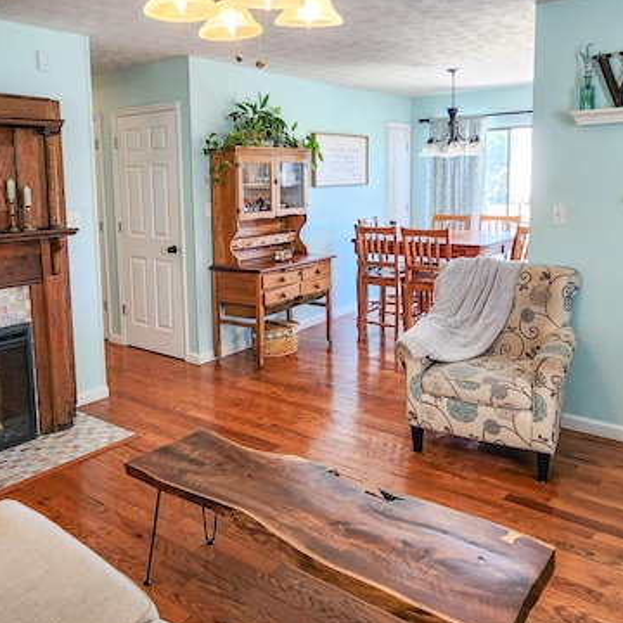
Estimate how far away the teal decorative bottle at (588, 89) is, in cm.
324.8
